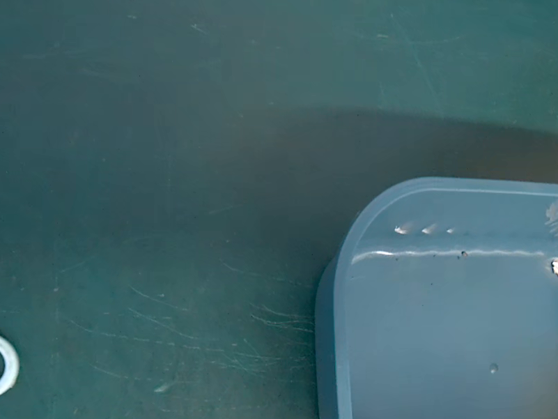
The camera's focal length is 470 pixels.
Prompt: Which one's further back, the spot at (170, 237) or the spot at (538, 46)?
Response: The spot at (538, 46).

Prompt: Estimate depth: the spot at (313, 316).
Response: 0.235 metres.

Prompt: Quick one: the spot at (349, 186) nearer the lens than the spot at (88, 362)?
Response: No.

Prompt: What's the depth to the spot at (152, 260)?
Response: 0.226 metres.

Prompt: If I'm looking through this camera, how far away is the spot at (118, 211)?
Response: 0.228 metres.

